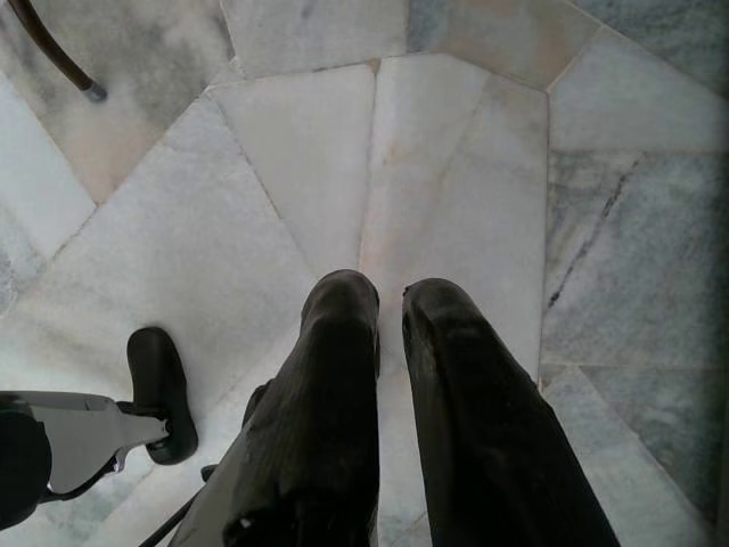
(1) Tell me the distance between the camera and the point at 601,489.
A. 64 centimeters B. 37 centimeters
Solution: A
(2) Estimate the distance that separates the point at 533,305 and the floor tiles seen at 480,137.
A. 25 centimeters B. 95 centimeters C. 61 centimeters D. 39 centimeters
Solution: A
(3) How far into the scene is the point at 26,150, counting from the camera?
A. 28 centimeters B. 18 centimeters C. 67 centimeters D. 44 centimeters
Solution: C
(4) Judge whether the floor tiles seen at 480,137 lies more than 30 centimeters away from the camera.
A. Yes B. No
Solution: A
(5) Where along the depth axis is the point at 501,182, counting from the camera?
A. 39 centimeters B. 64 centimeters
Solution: B
